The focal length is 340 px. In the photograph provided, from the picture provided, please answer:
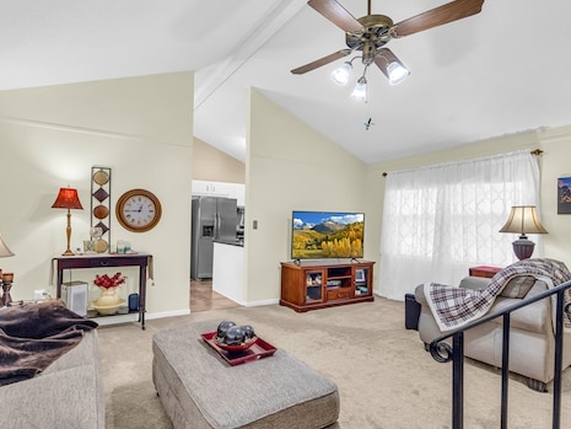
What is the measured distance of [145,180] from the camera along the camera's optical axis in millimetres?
3780

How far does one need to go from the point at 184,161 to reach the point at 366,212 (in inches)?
124

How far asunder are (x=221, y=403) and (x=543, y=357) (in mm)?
2264

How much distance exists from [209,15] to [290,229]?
9.65 ft

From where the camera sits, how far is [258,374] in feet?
5.15

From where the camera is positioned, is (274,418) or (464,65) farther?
(464,65)

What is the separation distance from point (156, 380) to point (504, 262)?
3.97 meters

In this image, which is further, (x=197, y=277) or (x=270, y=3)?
(x=197, y=277)

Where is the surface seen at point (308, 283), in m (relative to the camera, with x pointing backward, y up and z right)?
(-4.53, -0.91, 0.29)

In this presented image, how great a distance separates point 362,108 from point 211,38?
79.4 inches

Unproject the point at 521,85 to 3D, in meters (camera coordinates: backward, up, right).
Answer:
(-3.31, 1.17, 2.12)

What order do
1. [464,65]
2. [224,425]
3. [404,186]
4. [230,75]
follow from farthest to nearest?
[404,186] → [230,75] → [464,65] → [224,425]

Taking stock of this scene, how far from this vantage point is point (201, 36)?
301cm

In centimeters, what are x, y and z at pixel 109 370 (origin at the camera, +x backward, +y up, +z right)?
(-245, -118, -134)

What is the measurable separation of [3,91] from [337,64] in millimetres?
3291

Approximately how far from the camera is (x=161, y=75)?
3.91 meters

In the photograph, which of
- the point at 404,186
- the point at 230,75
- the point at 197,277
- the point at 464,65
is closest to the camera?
the point at 464,65

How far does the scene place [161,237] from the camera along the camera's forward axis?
3.88 metres

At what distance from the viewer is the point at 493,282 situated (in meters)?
2.61

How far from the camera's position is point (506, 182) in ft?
13.7

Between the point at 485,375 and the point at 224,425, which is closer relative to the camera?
the point at 224,425

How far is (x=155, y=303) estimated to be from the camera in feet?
12.6

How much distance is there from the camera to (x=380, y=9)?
112 inches
